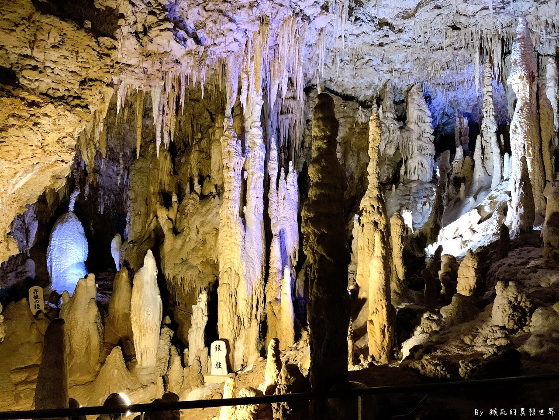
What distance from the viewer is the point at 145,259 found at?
9.52 metres

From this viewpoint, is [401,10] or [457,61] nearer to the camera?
[401,10]

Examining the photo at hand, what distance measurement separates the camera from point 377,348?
576cm

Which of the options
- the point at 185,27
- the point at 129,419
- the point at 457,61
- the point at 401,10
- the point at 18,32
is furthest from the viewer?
the point at 457,61

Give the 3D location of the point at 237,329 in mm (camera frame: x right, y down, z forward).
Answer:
(-998, 2828, 8992)

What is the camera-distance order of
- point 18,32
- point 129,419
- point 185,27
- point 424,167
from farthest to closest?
point 424,167 > point 185,27 > point 129,419 > point 18,32

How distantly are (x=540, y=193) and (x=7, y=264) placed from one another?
1529cm

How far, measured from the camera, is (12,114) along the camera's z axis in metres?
4.77

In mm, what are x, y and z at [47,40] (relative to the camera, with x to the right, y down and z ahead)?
(-2951, -2157, 4828)

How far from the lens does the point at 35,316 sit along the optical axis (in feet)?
32.3

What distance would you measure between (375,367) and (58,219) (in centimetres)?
1185

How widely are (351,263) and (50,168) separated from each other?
24.4ft

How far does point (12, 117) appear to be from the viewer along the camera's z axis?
4773 millimetres

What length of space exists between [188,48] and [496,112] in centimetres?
1257

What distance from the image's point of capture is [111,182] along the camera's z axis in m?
15.4

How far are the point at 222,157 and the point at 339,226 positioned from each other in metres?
6.88

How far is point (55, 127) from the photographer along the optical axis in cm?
521

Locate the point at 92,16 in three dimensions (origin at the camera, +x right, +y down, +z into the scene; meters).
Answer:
(-2.76, -2.85, 5.61)

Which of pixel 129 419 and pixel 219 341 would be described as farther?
pixel 219 341

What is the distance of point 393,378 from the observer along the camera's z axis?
15.6 ft

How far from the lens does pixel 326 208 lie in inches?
145

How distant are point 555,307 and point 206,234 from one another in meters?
8.59

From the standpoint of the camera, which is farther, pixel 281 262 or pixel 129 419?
pixel 281 262
